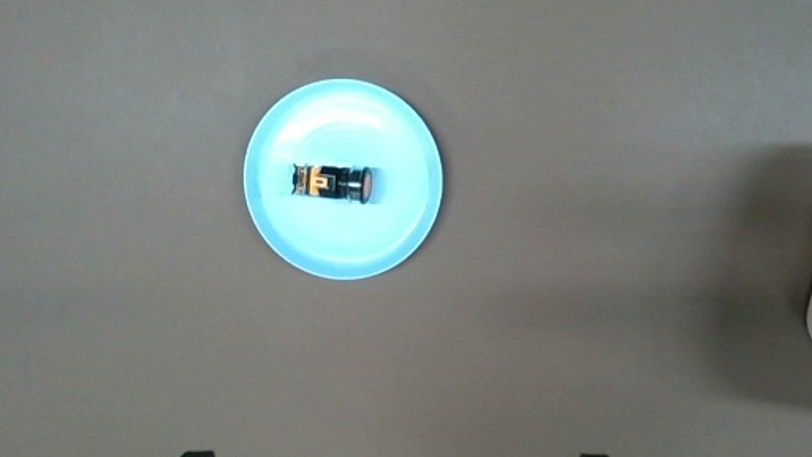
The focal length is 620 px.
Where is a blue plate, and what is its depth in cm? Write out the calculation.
Position in the image: (337, 122)
Edges: (343, 79), (343, 279)
Size in the image = 279 - 79 = 200 px
Real size ~ 18.6 cm
Distance = focal length * real size / size in the image = 620 * 18.6 / 200 = 57.7 cm
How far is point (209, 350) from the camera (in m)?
0.622
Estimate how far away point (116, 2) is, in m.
0.566
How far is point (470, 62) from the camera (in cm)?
56.7
